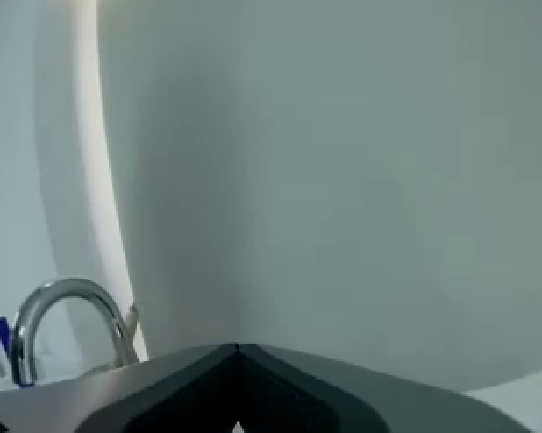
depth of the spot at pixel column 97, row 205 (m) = 0.525
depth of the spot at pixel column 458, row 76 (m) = 0.297
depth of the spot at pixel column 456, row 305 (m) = 0.329
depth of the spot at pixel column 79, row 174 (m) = 0.494
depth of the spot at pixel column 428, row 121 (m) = 0.319
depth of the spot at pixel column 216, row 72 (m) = 0.411
